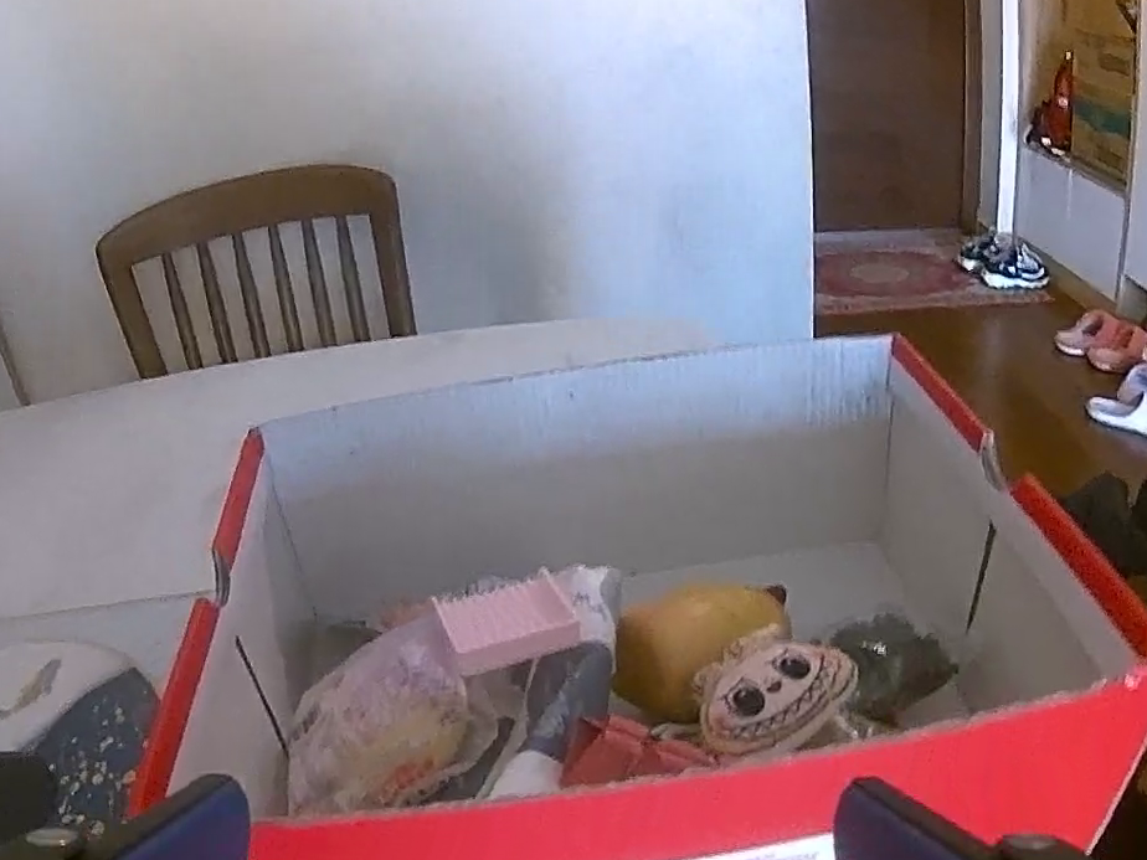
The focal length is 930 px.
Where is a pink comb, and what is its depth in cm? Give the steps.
Pixel: (520, 621)
Endpoints: (448, 639), (572, 607)
Apparent size = √((572 - 448)² + (639 - 607)²) = 128 px
Real size ≈ 4.4 cm
Distance from the camera = focal length × real size / apparent size = 930 × 4.4 / 128 = 32.0 cm
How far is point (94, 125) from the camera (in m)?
1.115
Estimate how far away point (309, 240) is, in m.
1.238
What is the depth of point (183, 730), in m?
0.242
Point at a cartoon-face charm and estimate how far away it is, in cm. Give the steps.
Pixel: (769, 694)
Endpoints: (701, 701), (855, 680)
Apparent size = √((855 - 701)² + (701 - 680)²) = 155 px
Real size ≈ 4.9 cm
Distance from the camera = focal length × real size / apparent size = 930 × 4.9 / 155 = 29.4 cm
